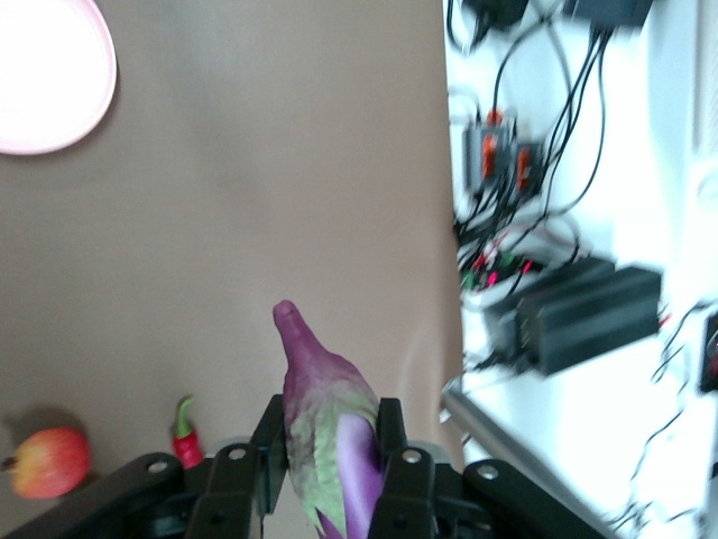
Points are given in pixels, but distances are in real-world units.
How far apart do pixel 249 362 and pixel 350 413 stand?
1.667 feet

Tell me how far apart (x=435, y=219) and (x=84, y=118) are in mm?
464

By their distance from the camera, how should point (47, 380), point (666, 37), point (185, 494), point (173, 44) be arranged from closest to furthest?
point (185, 494) → point (173, 44) → point (47, 380) → point (666, 37)

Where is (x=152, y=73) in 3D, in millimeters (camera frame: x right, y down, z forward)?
(-241, -230, 494)

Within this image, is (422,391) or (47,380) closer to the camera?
(47,380)

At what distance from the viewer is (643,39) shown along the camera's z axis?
70.8 cm

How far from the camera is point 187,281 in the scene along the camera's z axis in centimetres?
55.9

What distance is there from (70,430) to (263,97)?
0.486 metres

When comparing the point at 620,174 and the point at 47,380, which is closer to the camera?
the point at 47,380

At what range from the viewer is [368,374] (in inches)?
26.89

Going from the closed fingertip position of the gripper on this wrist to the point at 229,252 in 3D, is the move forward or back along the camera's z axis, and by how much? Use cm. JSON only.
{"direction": "forward", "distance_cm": 40.4}

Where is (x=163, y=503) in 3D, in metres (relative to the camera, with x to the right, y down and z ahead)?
(-0.048, 0.055, 0.104)

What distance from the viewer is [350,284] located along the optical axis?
2.090 feet

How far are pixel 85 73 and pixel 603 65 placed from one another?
0.734 m

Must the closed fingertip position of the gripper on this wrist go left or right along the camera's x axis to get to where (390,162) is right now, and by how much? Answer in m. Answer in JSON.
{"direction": "right", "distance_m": 0.051}

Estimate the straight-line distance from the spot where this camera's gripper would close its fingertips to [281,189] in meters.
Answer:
0.454

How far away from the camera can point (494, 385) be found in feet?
2.548

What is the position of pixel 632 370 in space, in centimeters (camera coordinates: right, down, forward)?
(55.2, 19.6, 88.3)

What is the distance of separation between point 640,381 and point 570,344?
356 mm

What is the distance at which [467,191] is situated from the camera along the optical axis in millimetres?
667

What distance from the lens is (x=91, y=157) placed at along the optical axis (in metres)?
0.492

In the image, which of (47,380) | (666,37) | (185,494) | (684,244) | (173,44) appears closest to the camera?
(185,494)

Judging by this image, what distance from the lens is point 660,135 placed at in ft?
2.514

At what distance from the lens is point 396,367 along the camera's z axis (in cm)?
69.9

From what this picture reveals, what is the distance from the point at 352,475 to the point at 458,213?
587 millimetres

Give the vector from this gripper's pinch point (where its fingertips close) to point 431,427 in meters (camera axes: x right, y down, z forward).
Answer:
(0.130, 0.203, 0.587)
